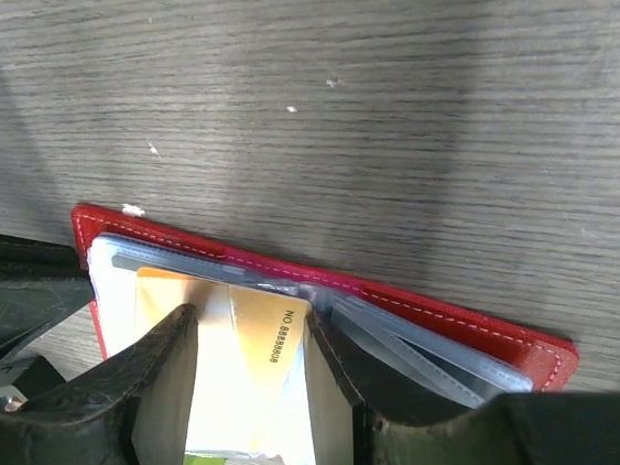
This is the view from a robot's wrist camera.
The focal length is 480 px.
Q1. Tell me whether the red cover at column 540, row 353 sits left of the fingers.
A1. nope

